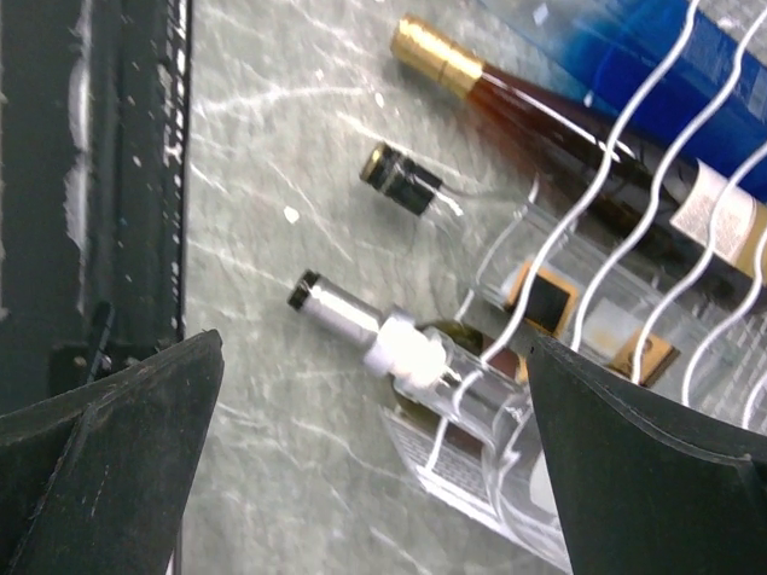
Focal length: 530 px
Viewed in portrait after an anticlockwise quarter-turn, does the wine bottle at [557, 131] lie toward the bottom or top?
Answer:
top
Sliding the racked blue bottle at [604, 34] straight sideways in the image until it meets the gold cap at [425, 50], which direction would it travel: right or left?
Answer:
left
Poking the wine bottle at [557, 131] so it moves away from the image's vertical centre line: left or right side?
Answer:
left
